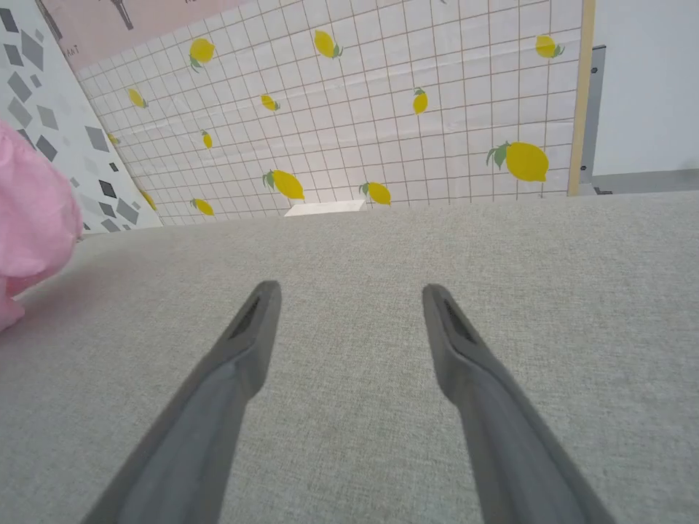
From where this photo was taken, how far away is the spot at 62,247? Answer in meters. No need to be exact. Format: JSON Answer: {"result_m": 0.30}
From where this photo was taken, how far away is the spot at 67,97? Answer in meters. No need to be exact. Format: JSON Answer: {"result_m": 1.03}
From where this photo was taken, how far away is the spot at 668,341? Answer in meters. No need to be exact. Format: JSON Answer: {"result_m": 0.17}
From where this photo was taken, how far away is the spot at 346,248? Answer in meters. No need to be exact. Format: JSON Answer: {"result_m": 0.31}
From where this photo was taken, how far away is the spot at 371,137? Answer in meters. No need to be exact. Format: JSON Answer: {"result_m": 0.82}
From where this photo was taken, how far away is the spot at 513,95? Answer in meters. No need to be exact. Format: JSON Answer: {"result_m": 0.68}
